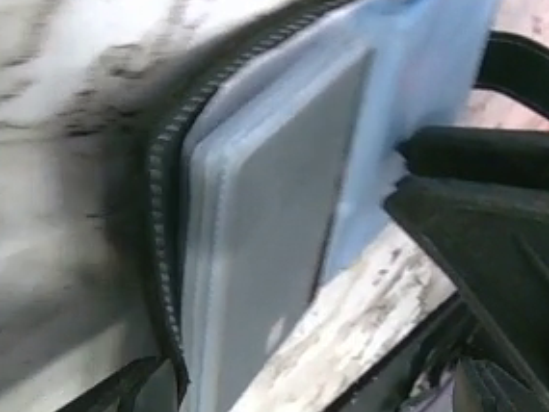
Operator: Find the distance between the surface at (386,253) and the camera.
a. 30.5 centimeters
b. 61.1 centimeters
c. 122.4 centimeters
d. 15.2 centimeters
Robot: a. 30.5 centimeters
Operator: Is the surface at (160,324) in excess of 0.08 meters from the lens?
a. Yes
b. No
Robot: a. Yes
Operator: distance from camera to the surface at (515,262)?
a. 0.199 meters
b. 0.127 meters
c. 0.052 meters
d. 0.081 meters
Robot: a. 0.199 meters
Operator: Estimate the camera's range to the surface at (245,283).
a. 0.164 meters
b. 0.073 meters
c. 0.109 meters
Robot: a. 0.164 meters
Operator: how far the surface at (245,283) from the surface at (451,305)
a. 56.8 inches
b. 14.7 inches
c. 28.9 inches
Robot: b. 14.7 inches
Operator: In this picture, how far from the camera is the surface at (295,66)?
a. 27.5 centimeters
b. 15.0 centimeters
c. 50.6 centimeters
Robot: b. 15.0 centimeters
